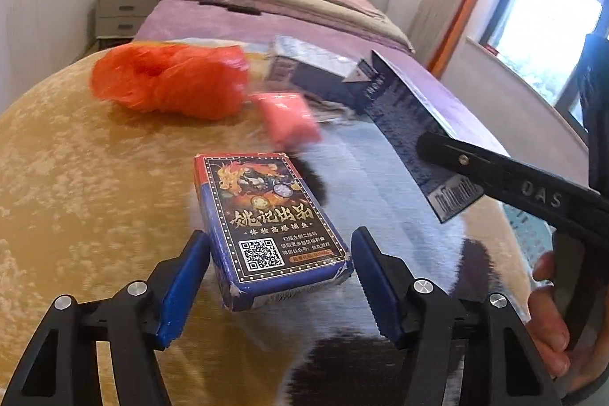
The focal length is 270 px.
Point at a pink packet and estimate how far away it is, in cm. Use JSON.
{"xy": [289, 121], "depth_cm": 21.3}
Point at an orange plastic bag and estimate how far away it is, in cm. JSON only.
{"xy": [169, 85], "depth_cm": 17.1}
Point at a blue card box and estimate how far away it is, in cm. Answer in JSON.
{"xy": [269, 227], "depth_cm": 11.8}
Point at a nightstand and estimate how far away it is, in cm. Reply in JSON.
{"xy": [122, 13], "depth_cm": 146.4}
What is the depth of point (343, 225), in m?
0.188
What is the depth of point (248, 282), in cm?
9.6
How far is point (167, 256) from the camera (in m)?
0.135
